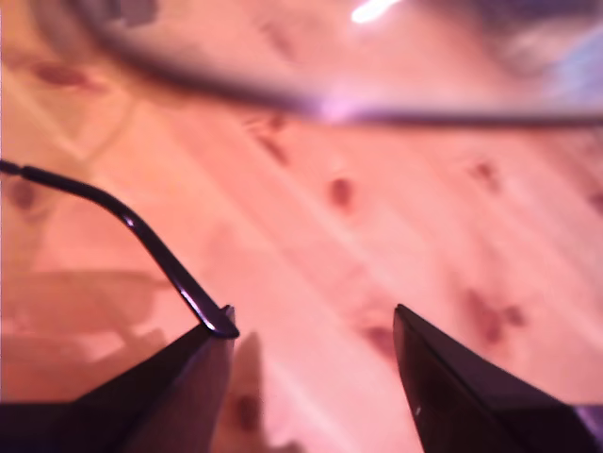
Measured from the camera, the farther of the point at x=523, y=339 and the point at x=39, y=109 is the point at x=523, y=339.
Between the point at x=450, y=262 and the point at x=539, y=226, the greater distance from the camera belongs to the point at x=539, y=226.
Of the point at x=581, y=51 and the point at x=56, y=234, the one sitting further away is the point at x=581, y=51.
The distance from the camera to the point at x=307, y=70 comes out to 359 millimetres.
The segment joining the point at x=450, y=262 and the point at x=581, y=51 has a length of 269 millimetres.
